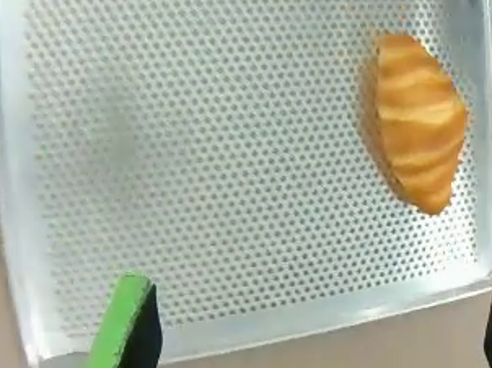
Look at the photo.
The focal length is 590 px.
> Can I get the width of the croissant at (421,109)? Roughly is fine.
about 7 centimeters
